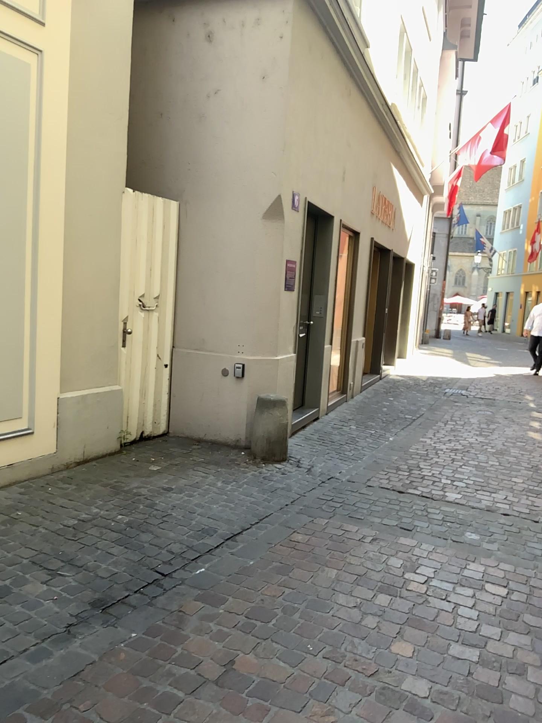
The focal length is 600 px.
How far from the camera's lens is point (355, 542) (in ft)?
11.7

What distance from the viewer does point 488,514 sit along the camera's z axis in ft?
13.7

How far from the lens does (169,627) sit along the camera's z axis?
2523mm

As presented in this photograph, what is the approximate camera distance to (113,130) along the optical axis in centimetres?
466

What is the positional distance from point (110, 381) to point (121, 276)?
86 cm

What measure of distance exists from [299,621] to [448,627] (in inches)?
26.3

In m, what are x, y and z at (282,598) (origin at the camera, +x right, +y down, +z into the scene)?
(0.05, 1.11, 2.82)

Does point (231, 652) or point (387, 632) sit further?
point (387, 632)

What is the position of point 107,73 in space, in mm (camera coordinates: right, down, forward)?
(-1235, -2140, 4527)

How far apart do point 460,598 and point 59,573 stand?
195cm

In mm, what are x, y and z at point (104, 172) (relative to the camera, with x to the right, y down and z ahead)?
(-1281, -1428, 4617)

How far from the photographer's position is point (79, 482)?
13.7 feet

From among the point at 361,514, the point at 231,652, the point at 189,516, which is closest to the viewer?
the point at 231,652

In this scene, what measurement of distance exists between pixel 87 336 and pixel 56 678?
287cm

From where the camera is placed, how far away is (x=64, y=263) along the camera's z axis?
4.34 metres

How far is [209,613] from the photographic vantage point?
265 cm

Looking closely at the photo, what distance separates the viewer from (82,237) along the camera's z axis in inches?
176

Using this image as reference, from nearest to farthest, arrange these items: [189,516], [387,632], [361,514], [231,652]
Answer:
[231,652] < [387,632] < [189,516] < [361,514]

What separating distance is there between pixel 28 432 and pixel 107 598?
1.79m

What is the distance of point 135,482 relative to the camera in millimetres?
4285

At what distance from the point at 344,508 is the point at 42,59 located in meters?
3.58
